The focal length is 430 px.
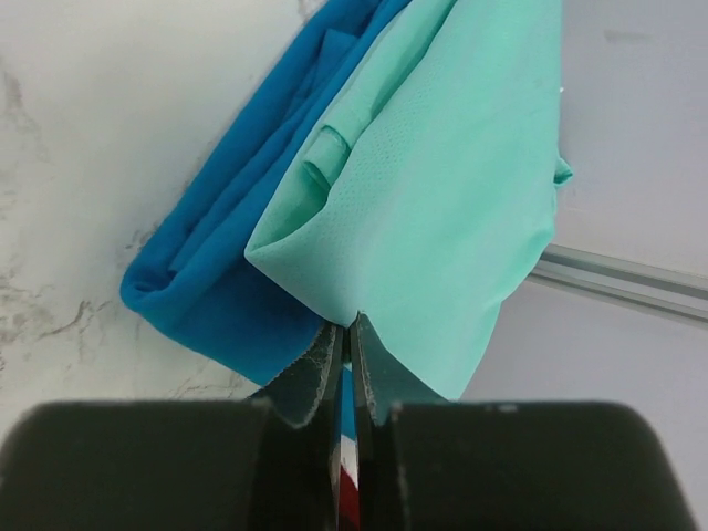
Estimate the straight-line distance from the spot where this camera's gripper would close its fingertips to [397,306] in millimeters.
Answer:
44

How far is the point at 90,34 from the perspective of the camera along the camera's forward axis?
109 mm

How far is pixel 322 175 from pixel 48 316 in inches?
3.45

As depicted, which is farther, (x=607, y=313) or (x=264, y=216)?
(x=607, y=313)

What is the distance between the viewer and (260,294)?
0.148 meters

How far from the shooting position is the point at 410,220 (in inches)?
6.77

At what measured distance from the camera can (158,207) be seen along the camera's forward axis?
135 mm

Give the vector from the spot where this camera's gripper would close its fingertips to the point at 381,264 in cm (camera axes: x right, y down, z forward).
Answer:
(1.3, -2.1, 1.1)

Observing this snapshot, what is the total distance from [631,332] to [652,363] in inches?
1.14

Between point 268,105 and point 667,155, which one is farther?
point 667,155

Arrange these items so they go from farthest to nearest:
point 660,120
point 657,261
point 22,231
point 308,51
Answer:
1. point 657,261
2. point 660,120
3. point 308,51
4. point 22,231

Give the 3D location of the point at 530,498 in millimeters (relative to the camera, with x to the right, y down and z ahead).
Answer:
(12, 16, 30)

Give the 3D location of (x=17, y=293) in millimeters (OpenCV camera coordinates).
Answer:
(-87, 7, 112)

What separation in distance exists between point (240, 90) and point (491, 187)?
132 millimetres

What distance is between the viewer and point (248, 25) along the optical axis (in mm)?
144

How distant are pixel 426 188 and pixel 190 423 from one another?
15.1 cm

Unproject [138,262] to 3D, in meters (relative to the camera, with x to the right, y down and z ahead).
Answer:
(-0.065, -0.001, 0.131)

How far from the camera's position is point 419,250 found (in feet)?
0.609

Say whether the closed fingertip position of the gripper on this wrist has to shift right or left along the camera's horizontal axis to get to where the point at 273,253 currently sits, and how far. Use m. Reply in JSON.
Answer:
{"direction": "left", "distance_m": 0.020}

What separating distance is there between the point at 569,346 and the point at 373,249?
0.301 m

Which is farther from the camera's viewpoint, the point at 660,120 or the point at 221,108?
the point at 660,120

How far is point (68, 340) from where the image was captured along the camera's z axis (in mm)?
124

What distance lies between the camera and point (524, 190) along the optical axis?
25.0 centimetres

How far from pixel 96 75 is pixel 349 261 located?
0.276 ft

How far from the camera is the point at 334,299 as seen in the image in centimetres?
13.0

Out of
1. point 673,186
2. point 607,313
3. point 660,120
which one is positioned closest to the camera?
point 660,120

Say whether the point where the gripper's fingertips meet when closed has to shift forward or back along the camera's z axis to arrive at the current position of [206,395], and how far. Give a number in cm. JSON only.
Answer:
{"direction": "forward", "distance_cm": 2.2}
